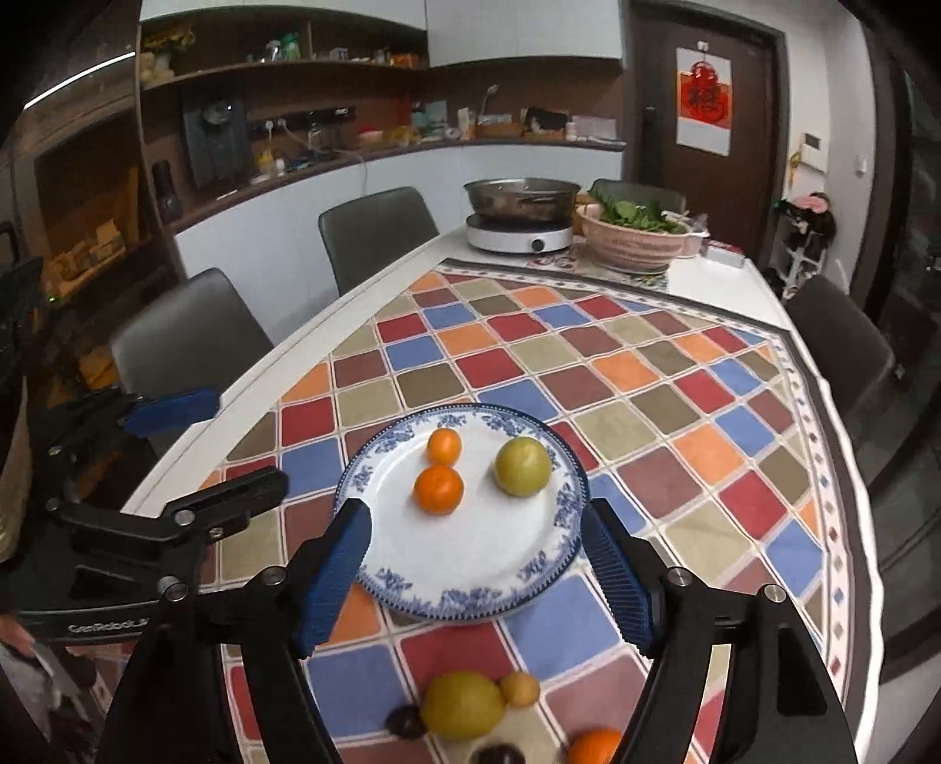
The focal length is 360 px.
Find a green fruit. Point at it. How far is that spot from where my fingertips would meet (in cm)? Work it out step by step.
Where the fingertips would meet: at (478, 505), depth ≈ 12.9 cm
Green fruit: at (522, 466), depth ≈ 28.4 cm
Forward = object depth - fingertip depth = 28.4 - 12.9 = 15.5 cm
Right of the fingertips ≈ 3.6 cm
Down from the fingertips ≈ 1.2 cm
Straight-line distance = √(forward² + right² + down²) = √(15.5² + 3.6² + 1.2²) = 16.0 cm
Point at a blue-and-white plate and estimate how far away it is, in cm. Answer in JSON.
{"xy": [470, 564], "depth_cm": 25.8}
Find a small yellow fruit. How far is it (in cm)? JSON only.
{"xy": [519, 689], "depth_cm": 17.1}
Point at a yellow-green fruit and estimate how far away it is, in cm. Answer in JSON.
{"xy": [463, 706], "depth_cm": 15.0}
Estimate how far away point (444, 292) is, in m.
0.611
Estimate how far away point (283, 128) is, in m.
1.039
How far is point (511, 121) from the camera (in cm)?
158.7
